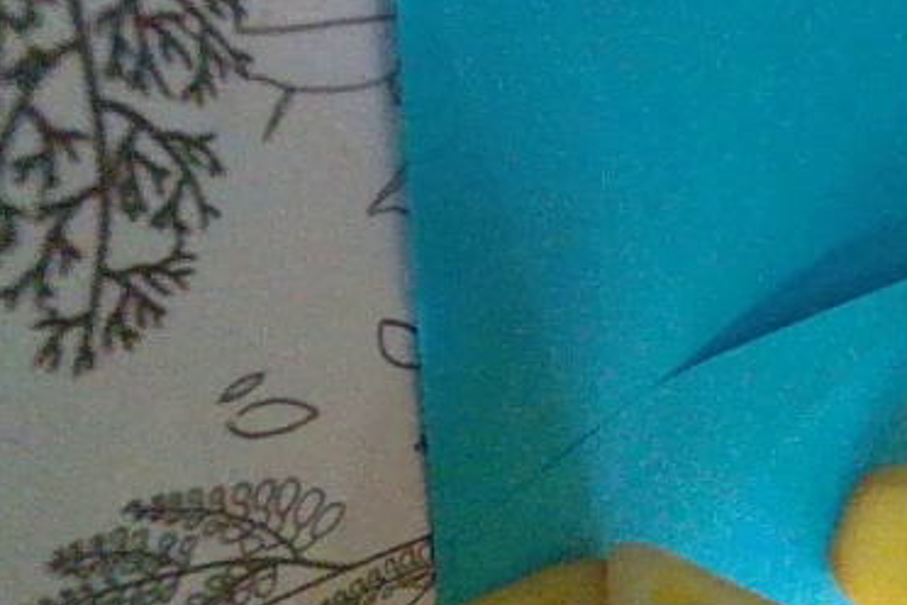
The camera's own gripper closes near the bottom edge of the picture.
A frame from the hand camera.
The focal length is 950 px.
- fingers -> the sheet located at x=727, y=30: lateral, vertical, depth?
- right by 0.010 m; up by 0.053 m; forward by 0.014 m
